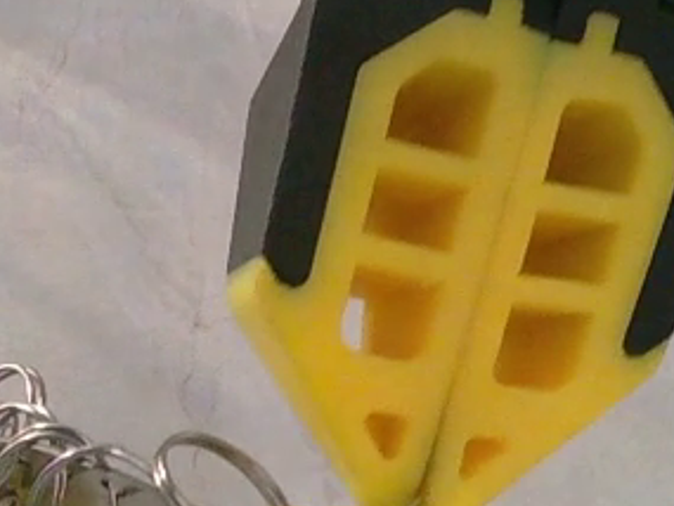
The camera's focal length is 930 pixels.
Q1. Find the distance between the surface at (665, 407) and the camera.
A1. About 0.375 m.

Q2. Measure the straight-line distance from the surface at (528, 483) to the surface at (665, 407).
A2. About 0.072 m.

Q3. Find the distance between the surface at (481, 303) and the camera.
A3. About 0.107 m.

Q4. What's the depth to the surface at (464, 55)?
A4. About 0.099 m.

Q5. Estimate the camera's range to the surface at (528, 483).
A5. About 0.344 m.

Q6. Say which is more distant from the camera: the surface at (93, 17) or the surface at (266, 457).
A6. The surface at (93, 17).

